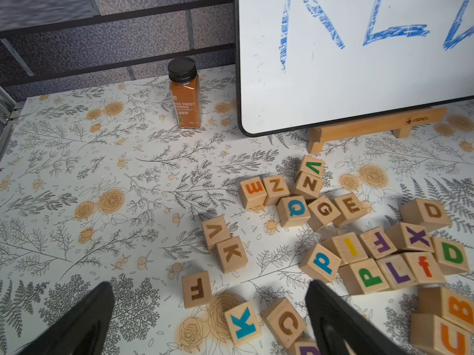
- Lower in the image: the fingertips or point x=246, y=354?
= Point x=246, y=354
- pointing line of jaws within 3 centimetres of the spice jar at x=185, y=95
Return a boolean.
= False
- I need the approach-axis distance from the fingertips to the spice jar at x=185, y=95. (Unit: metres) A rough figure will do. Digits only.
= 0.27
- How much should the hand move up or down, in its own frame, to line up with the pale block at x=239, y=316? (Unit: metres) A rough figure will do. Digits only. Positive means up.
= -0.12
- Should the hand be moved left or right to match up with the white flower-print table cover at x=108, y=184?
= left
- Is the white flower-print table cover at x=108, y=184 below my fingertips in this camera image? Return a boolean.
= False
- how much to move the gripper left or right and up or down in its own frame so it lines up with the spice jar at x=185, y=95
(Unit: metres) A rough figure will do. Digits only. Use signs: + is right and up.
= (-0.03, 0.05)
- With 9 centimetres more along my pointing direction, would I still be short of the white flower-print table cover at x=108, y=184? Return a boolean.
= True
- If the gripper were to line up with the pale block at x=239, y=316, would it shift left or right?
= right
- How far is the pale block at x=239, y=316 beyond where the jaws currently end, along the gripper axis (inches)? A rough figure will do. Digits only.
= 2
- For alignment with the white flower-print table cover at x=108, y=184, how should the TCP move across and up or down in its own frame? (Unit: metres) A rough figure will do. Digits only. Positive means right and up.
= (-0.16, -0.07)
